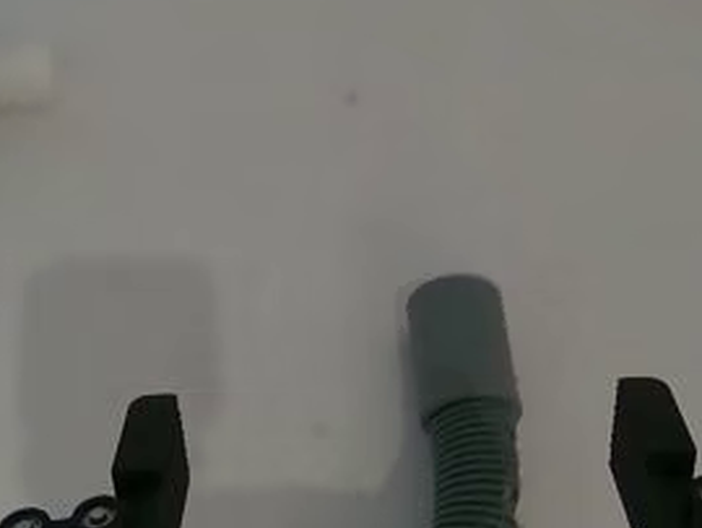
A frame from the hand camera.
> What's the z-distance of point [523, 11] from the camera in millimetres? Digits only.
405
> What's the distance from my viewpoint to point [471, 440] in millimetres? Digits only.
265
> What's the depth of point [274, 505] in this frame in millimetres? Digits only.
289
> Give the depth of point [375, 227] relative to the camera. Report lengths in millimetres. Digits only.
341
